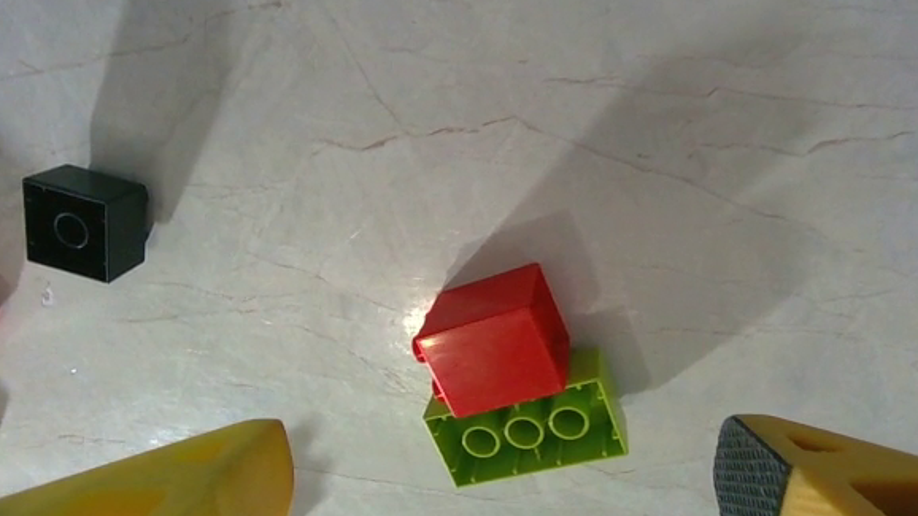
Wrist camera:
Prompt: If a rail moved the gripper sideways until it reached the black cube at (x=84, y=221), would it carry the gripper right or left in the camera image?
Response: left

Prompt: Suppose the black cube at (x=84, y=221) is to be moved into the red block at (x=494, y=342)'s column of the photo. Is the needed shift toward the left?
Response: no

